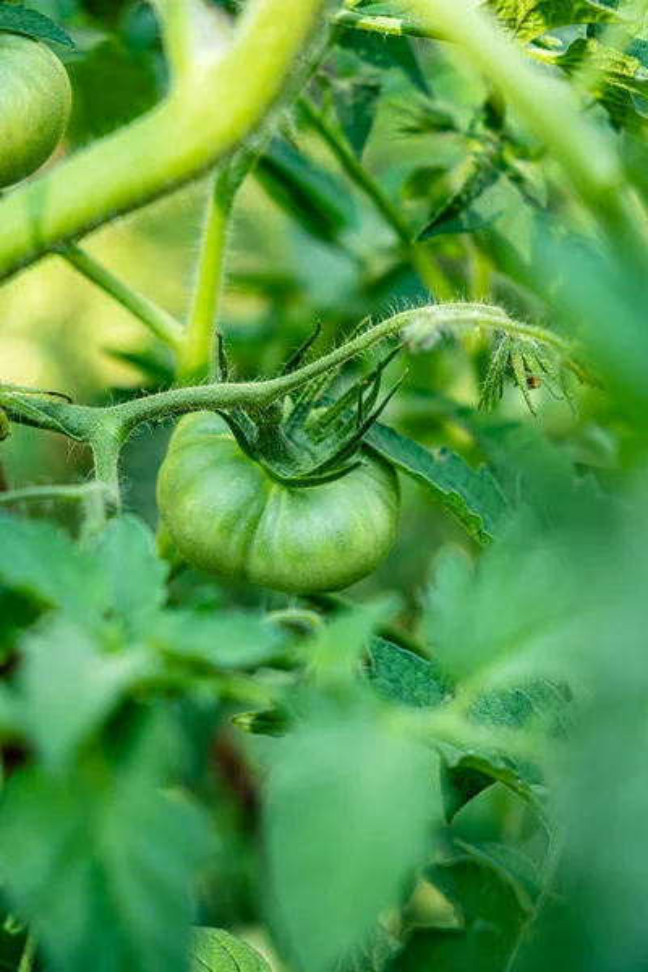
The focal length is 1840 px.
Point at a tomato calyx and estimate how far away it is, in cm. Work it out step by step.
Pixel: (311, 425)
Endpoints: (242, 451), (405, 376)
Apparent size = √((405 − 242)² + (451 − 376)²) = 179 px
Real size ≈ 4.7 cm
Distance = focal length × real size / apparent size = 1840 × 4.7 / 179 = 48.3 cm
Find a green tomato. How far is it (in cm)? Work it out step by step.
Pixel: (271, 515)
Endpoints: (157, 483), (391, 545)
Apparent size = √((391 − 157)² + (545 − 483)²) = 242 px
Real size ≈ 6.3 cm
Distance = focal length × real size / apparent size = 1840 × 6.3 / 242 = 47.9 cm
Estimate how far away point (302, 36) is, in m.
0.391
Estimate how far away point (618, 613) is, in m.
0.326
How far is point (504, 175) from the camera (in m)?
0.589
